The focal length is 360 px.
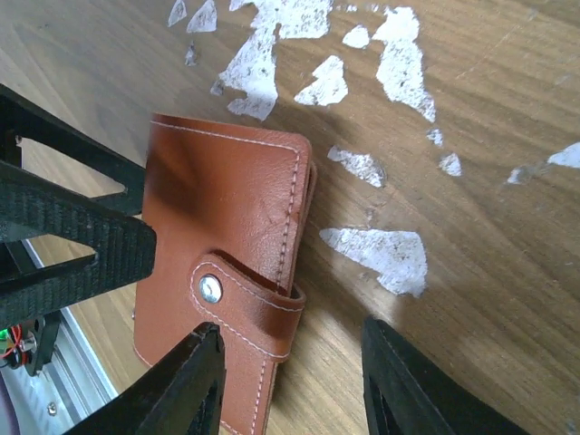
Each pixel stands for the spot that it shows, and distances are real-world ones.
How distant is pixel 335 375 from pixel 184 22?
14.4 centimetres

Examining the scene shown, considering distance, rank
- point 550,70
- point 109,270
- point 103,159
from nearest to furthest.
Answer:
point 550,70 → point 109,270 → point 103,159

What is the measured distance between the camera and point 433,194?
91mm

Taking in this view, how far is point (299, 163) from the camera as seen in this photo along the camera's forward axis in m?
0.096

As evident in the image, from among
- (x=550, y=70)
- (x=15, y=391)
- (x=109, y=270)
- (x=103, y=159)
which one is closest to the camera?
(x=550, y=70)

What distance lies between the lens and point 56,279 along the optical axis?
0.295 feet

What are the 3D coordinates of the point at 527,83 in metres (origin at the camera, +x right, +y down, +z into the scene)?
(0.052, -0.030, 0.077)

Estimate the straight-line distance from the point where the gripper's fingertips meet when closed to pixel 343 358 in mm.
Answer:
25

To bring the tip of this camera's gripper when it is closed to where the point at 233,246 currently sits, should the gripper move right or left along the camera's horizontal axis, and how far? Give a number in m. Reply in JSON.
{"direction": "left", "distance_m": 0.019}

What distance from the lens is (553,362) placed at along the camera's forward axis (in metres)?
0.079

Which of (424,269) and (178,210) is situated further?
(178,210)

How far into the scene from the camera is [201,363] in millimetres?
78

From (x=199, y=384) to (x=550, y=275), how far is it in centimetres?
8.1

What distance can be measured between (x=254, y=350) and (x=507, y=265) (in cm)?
7.5

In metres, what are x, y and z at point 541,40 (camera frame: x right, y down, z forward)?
(0.053, -0.038, 0.075)

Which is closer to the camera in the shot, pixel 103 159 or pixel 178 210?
pixel 178 210

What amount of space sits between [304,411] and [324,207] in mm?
72

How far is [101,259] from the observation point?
0.307 ft

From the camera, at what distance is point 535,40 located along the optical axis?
0.076 meters

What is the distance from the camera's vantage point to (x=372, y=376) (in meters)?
0.090

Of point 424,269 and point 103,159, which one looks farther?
point 103,159

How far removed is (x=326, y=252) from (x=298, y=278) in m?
0.015

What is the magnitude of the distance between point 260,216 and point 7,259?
0.266 metres

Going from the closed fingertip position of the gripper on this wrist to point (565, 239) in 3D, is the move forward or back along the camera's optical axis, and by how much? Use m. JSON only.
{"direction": "back", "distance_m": 0.020}

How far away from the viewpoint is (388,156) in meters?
0.097

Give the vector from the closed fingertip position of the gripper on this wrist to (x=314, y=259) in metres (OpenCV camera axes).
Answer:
(0.007, -0.020, 0.019)

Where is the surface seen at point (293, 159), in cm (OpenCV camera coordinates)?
(0.0, -1.6, 9.6)
